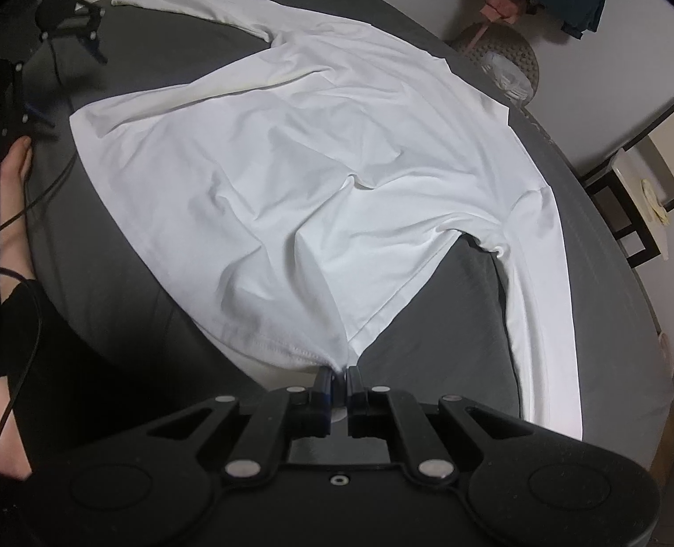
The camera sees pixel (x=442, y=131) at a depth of 41 cm.
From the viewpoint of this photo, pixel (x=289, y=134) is 33 cm away.
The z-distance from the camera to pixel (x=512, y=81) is 109 cm.
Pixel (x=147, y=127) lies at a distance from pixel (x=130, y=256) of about 15 cm.
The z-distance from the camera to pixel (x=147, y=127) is 29 cm.
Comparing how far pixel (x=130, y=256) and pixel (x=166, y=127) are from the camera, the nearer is pixel (x=130, y=256).
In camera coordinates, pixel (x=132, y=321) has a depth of 23 cm.
